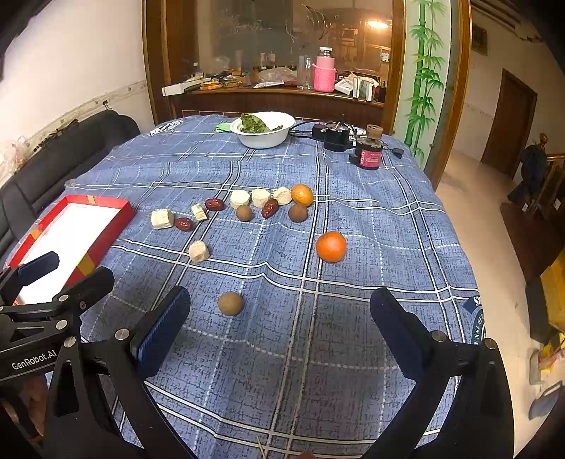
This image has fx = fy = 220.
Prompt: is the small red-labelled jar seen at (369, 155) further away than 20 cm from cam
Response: yes

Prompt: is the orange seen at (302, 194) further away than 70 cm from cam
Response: no

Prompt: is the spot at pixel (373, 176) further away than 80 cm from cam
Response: no

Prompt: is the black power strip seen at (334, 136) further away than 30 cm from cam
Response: yes

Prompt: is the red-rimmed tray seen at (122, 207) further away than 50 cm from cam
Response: no

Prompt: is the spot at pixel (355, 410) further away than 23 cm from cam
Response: no

